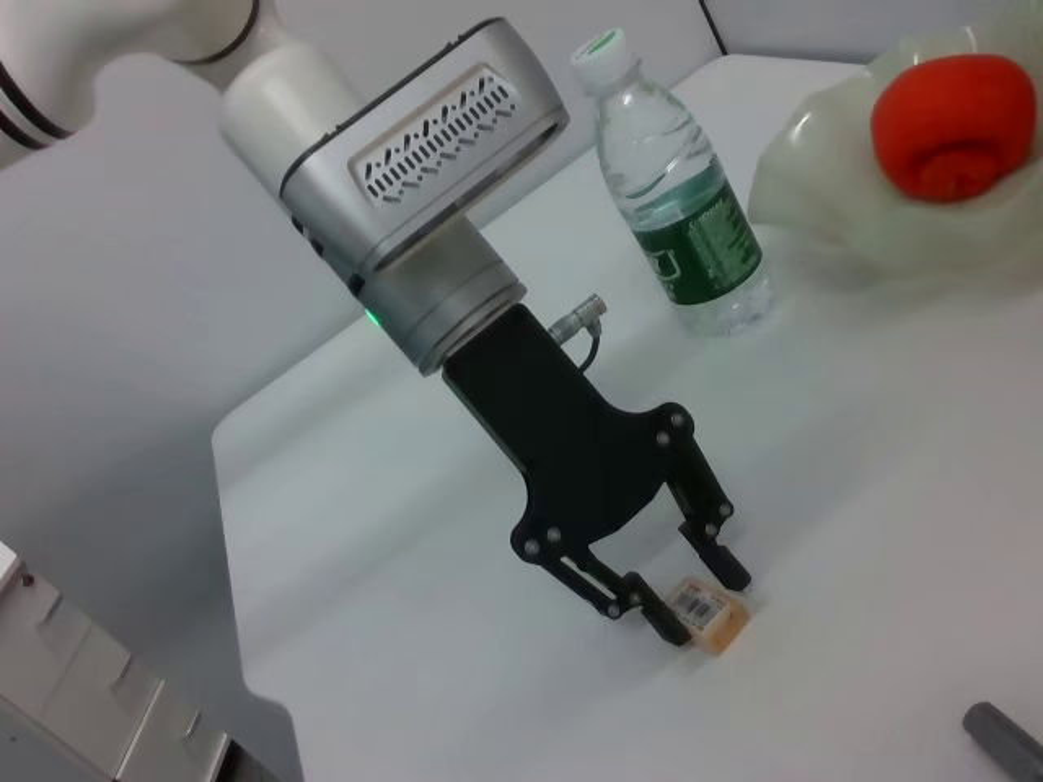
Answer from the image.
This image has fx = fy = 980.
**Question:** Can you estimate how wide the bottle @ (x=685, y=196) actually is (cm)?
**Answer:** 6.0 centimeters

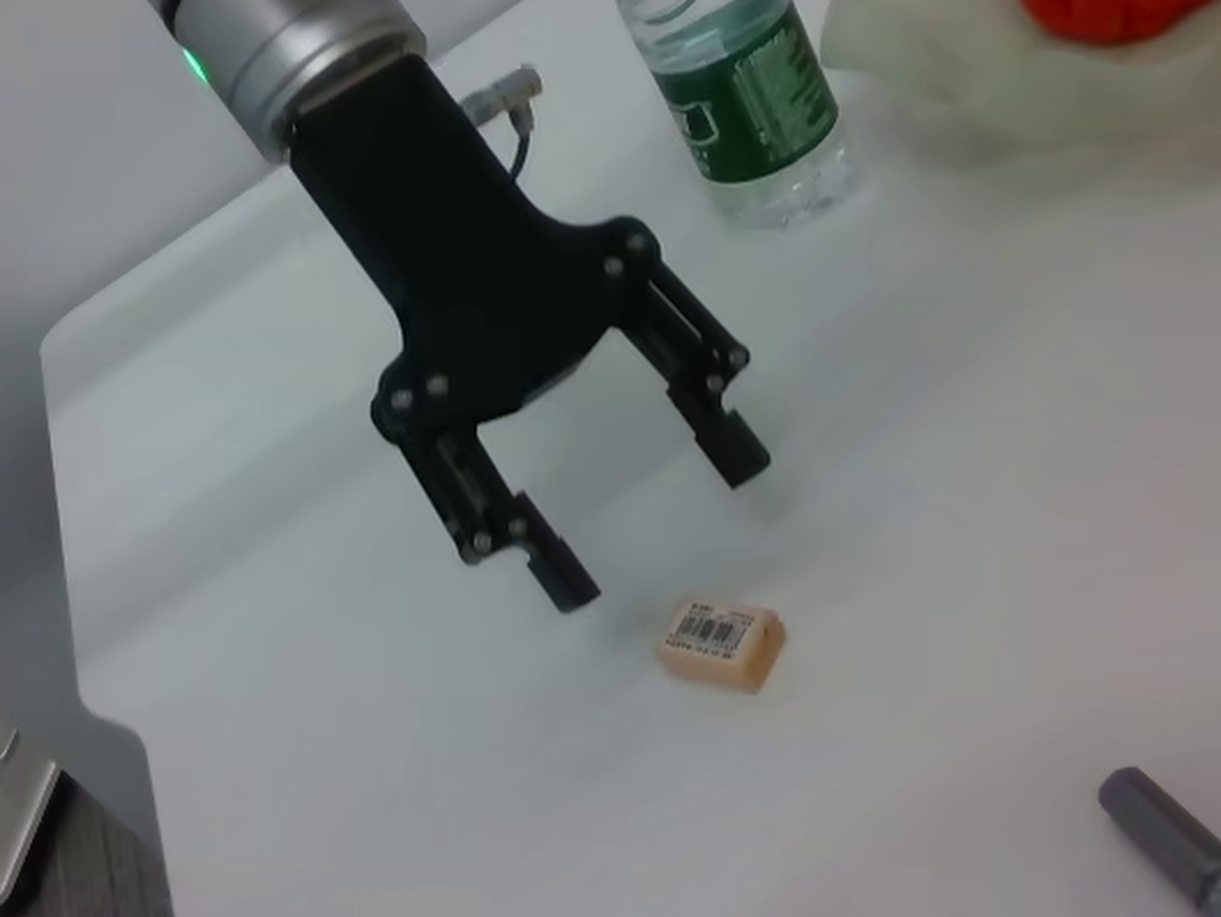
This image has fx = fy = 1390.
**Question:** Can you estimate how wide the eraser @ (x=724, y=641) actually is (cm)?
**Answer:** 2.3 centimeters

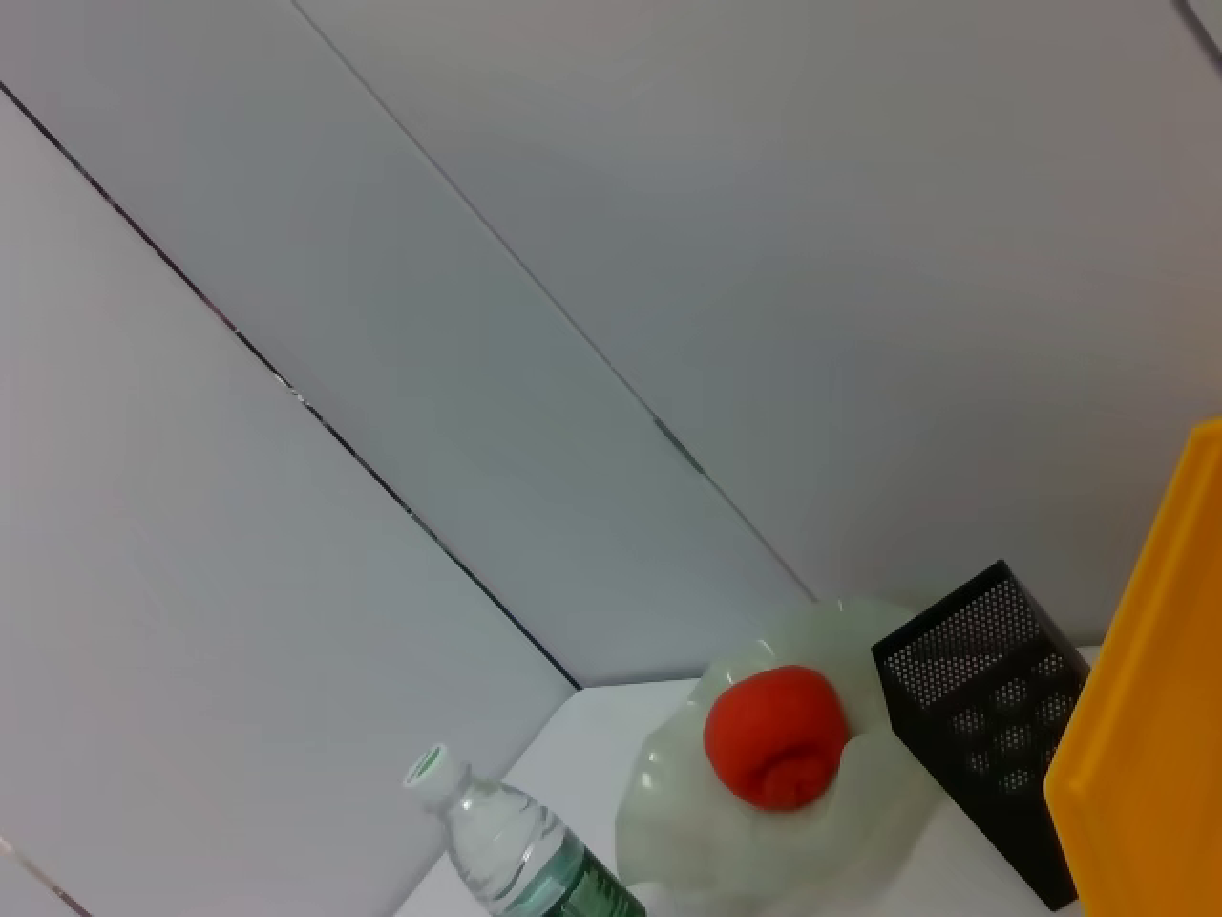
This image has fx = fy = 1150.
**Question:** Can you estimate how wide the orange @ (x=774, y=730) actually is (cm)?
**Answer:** 8.3 centimeters

